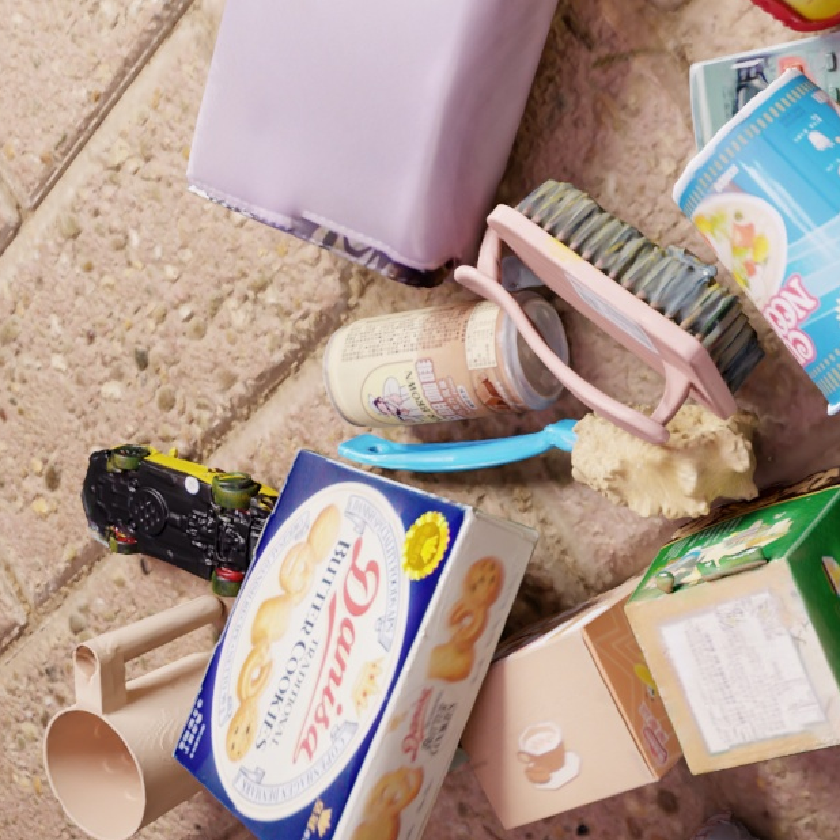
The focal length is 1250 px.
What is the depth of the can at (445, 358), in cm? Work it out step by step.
Edges: (324, 377), (567, 346)
Real size parallel to the image plane ≈ 12.3 cm
Size in the image = √((567 − 324)² + (377 − 346)²) = 245 px
Distance from the camera = focal length × real size ÷ size in the image = 1250 × 12.3 ÷ 245 = 62.8 cm
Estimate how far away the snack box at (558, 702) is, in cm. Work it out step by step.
Edges: (460, 742), (652, 678)
Real size parallel to the image plane ≈ 9.8 cm
Size in the image = √((652 − 460)² + (742 − 678)²) = 202 px
Distance from the camera = focal length × real size ÷ size in the image = 1250 × 9.8 ÷ 202 = 60.6 cm
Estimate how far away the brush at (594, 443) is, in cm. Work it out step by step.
Edges: (341, 457), (755, 416)
Real size parallel to the image plane ≈ 20.4 cm
Size in the image = √((755 − 341)² + (457 − 416)²) = 416 px
Distance from the camera = focal length × real size ÷ size in the image = 1250 × 20.4 ÷ 416 = 61.3 cm
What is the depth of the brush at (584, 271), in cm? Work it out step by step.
Edges: (486, 218), (747, 375)
Real size parallel to the image plane ≈ 13.2 cm
Size in the image = √((747 − 486)² + (375 − 218)²) = 305 px
Distance from the camera = focal length × real size ÷ size in the image = 1250 × 13.2 ÷ 305 = 54.1 cm
